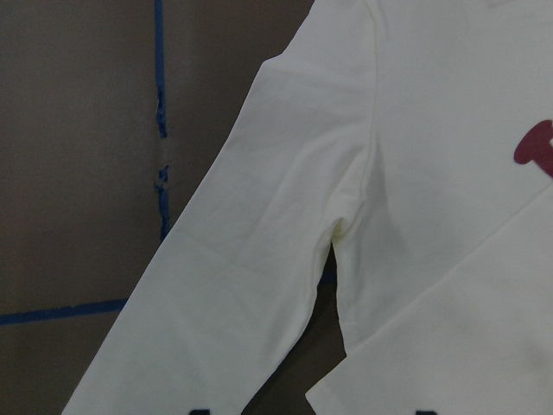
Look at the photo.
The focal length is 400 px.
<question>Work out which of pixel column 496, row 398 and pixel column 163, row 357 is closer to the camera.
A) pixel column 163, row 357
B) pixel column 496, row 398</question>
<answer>B</answer>
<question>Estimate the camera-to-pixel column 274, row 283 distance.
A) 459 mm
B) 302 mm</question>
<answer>B</answer>
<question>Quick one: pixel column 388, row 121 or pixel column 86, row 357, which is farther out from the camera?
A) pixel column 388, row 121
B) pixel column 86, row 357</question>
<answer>B</answer>
